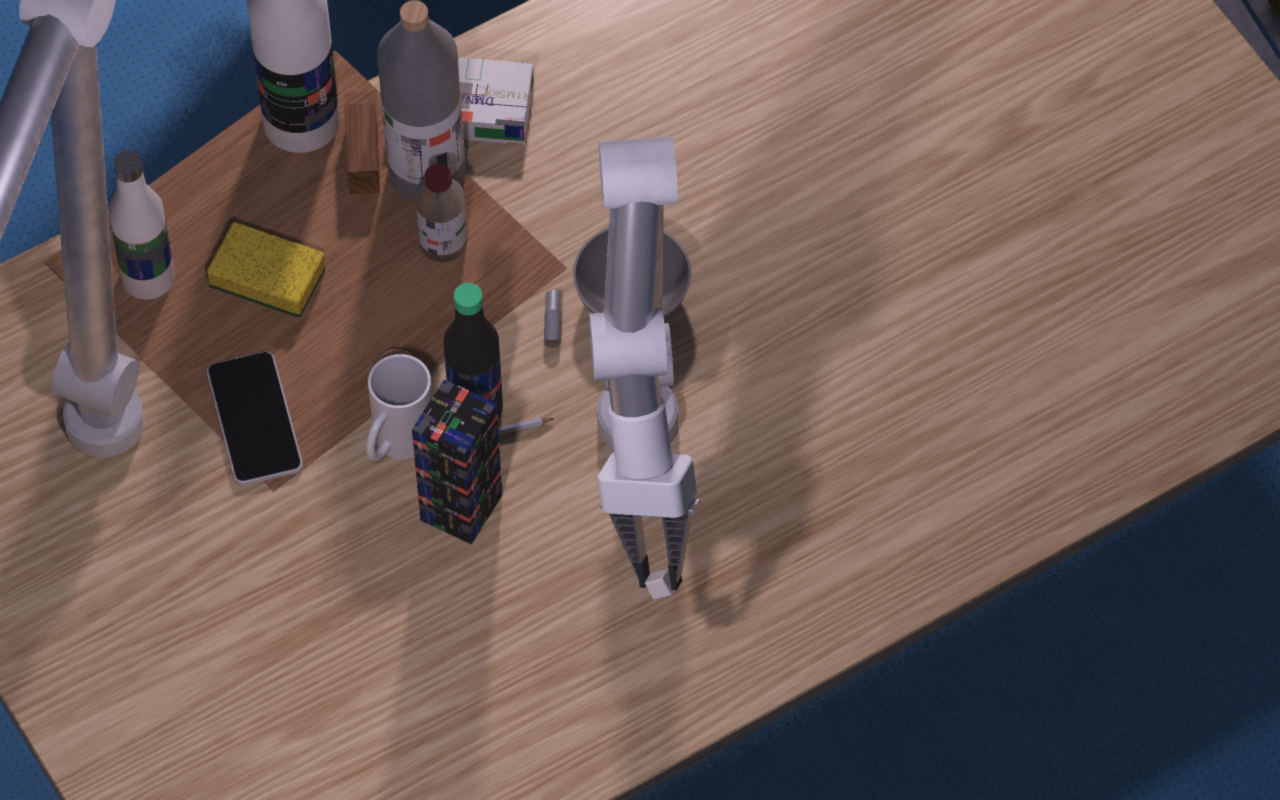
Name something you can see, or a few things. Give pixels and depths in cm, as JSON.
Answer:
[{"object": "mug", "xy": [396, 405], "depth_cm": 513.7}, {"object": "sponge", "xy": [266, 269], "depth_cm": 519.8}]

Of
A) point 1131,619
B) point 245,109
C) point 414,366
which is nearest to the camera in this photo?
point 414,366

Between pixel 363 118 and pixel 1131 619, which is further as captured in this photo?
pixel 1131 619

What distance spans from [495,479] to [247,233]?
0.43 m

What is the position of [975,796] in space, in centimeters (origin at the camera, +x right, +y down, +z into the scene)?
(41.2, 48.7, 574.5)

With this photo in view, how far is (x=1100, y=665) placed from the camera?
229.78 inches

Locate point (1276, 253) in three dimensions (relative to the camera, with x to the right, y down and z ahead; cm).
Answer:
(71.4, -16.4, 524.2)

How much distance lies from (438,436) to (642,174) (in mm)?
456

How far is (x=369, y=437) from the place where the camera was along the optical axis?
502.9cm

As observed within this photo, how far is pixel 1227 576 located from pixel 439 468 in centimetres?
135.8

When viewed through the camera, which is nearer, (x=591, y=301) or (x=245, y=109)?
(x=591, y=301)

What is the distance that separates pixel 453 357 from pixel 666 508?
15.28 inches

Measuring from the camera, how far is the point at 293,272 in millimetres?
5196

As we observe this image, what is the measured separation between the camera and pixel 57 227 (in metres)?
6.18

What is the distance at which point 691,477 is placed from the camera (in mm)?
4762

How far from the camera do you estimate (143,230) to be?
509.9 cm

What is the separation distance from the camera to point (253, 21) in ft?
16.82

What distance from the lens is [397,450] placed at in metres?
5.10
